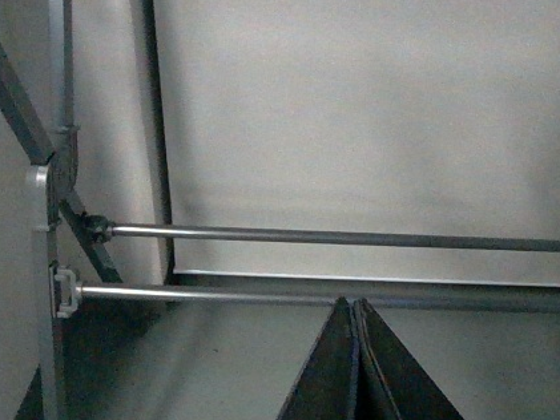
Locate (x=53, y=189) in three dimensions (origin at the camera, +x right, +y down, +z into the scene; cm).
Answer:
(-35.8, -3.2, 84.9)

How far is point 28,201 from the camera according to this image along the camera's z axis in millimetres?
827

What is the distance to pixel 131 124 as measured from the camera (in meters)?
1.172

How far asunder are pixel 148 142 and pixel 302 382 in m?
1.194

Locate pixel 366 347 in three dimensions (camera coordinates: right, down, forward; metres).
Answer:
(0.013, 0.021, 0.082)

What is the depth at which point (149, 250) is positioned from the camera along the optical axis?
117.4 cm

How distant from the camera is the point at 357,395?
81 millimetres

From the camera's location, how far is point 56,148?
86.4 centimetres

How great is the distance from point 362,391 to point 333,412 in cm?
1.3

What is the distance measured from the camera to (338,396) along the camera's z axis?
72mm

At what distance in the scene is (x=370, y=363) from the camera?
0.258 ft

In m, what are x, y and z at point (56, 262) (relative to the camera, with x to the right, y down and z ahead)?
(-0.366, 0.087, 0.876)

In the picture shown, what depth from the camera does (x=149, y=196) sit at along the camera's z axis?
1.256 meters

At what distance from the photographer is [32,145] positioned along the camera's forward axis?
77.3 centimetres
